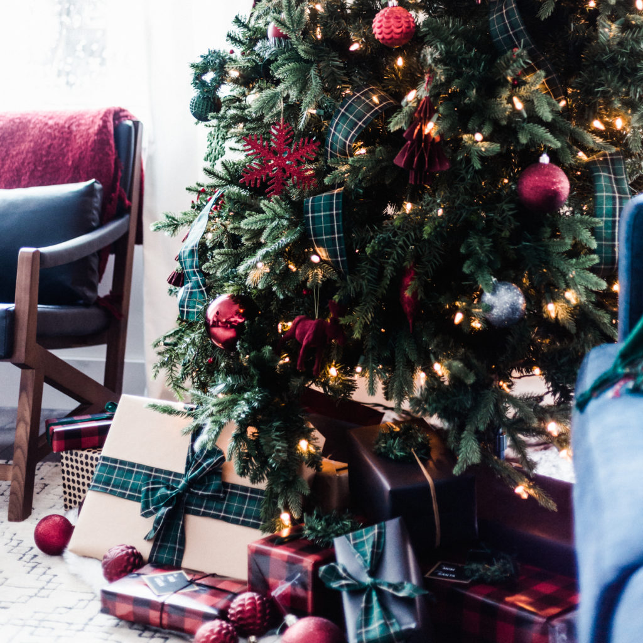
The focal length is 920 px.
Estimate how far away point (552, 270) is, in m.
1.765
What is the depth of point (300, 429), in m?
1.849
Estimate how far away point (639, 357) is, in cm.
122.7
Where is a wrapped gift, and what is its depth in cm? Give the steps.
Position in the image: (167, 496)
Edges: (102, 457), (248, 544)
Size in the image = √((248 - 102)² + (544 - 457)²) = 170 px
Actual size ≈ 34.7 cm
Distance = focal length × actual size / size in the image = 920 × 34.7 / 170 = 187.8 cm
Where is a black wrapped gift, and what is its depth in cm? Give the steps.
Position in the image: (412, 491)
Edges: (348, 451), (477, 533)
Size in the image = √((477 - 348)² + (533 - 451)²) = 153 px
Actual size ≈ 28.9 cm
Distance = focal length × actual size / size in the image = 920 × 28.9 / 153 = 173.8 cm
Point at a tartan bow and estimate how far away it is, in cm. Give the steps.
Position in the image: (177, 496)
Edges: (154, 547), (215, 447)
Size in the image = √((215 - 154)² + (547 - 447)²) = 117 px
Actual size ≈ 23.7 cm
Distance = focal length × actual size / size in the image = 920 × 23.7 / 117 = 186.4 cm
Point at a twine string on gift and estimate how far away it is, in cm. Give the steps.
Position in the image: (432, 499)
Edges: (413, 449), (439, 545)
Size in the image = √((439 - 413)² + (545 - 449)²) = 99 px
Actual size ≈ 18.7 cm
Distance = focal length × actual size / size in the image = 920 × 18.7 / 99 = 173.8 cm
